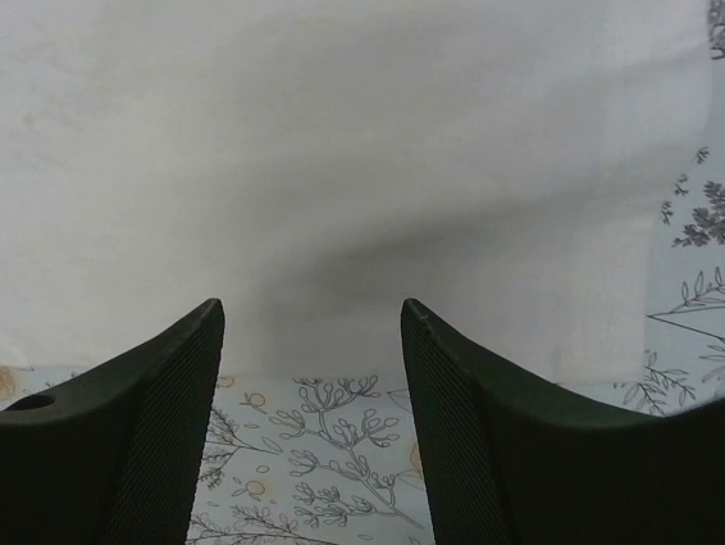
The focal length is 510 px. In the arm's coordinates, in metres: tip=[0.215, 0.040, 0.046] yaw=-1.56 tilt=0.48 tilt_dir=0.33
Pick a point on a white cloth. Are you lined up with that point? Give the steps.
White cloth: pixel (310, 130)
Going straight down, the gripper lands at: (328, 256)
Offset right in the image ≈ -0.007 m
Offset up in the image ≈ 0.045 m
Image right, in the arm's axes = (cos(yaw), sin(yaw)) = (cos(-1.56), sin(-1.56)) = (0.011, -1.000)
Image up, in the arm's axes = (-sin(yaw), cos(yaw)) = (1.000, 0.011)
Move = offset right × image right + offset up × image up = -0.007 × (0.011, -1.000) + 0.045 × (1.000, 0.011) = (0.045, 0.007) m
New position = tip + move = (0.215, 0.040) + (0.045, 0.007) = (0.260, 0.047) m
Distance to move = √(0.045² + 0.007²) = 0.046 m
Lined up (within 0.02 m)? 0.046 ≥ 0.02, so no
